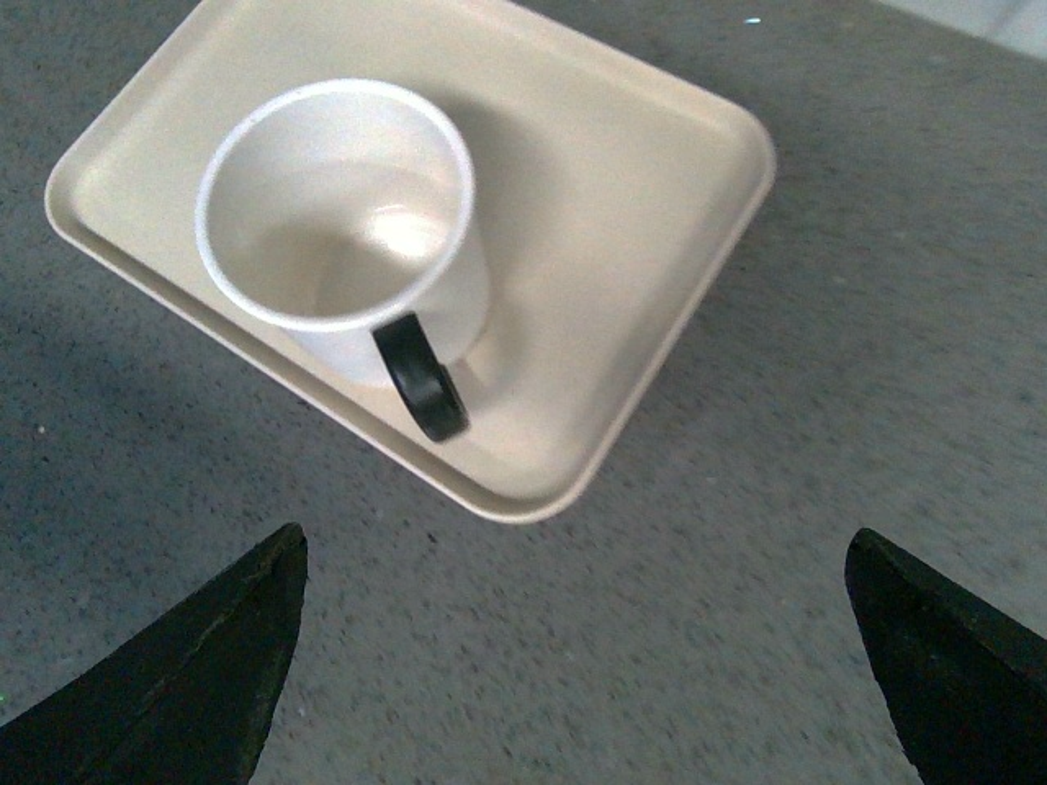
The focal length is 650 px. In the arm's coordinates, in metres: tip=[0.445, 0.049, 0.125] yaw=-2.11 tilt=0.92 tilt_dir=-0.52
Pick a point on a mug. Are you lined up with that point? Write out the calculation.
Mug: at (336, 228)
Where the gripper would land if it went straight down: (550, 621)
Offset right in the picture ~ -0.097 m
Offset up in the picture ~ 0.167 m
Picture right, in the arm's axes = (cos(yaw), sin(yaw)) = (cos(-2.11), sin(-2.11)) = (-0.513, -0.858)
Picture up, in the arm's axes = (-sin(yaw), cos(yaw)) = (0.858, -0.513)
Move = offset right * picture right + offset up * picture up = -0.097 * (-0.513, -0.858) + 0.167 * (0.858, -0.513) = (0.193, -0.002) m
Target = tip + move = (0.445, 0.049) + (0.193, -0.002) = (0.638, 0.047) m
Distance to move = sqrt(0.193**2 + (-0.002)**2) = 0.193 m
Lined up (within 0.02 m)? 0.193 >= 0.02, so no
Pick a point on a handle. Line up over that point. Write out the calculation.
Handle: at (422, 383)
Where the gripper would land if it went straight down: (550, 621)
Offset right in the picture ~ -0.043 m
Offset up in the picture ~ 0.068 m
Picture right, in the arm's axes = (cos(yaw), sin(yaw)) = (cos(-2.11), sin(-2.11)) = (-0.513, -0.858)
Picture up, in the arm's axes = (-sin(yaw), cos(yaw)) = (0.858, -0.513)
Move = offset right * picture right + offset up * picture up = -0.043 * (-0.513, -0.858) + 0.068 * (0.858, -0.513) = (0.080, 0.002) m
Target = tip + move = (0.445, 0.049) + (0.080, 0.002) = (0.525, 0.051) m
Distance to move = sqrt(0.080**2 + 0.002**2) = 0.080 m
Already lined up (within 0.02 m)? 0.080 >= 0.02, so no
